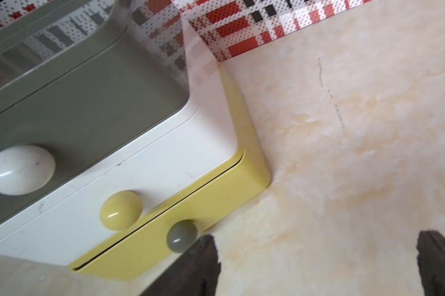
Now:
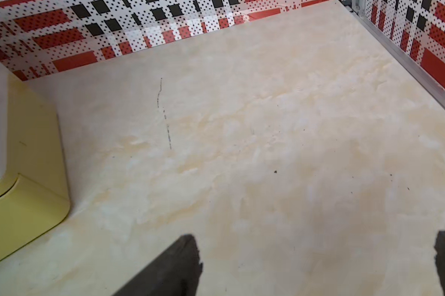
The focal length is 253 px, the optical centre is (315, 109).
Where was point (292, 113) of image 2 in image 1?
out of view
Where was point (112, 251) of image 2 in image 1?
[312, 222]
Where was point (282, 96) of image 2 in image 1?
out of view
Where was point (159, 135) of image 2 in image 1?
[329, 114]
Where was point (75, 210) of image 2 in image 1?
[274, 179]
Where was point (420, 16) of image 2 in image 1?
out of view
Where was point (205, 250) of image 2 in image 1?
[405, 240]
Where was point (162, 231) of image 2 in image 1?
[355, 212]
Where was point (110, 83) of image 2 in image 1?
[275, 65]
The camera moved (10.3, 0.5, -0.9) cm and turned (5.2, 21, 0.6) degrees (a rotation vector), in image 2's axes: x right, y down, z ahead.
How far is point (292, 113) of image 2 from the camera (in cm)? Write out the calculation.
Match in image 1: out of view, so can't triangulate
Depth: about 34.7 cm
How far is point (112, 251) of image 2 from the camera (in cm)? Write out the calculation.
Match in image 1: (312, 222)
Lens distortion: small, but non-square pixels can throw off triangulation
Depth: about 24.3 cm
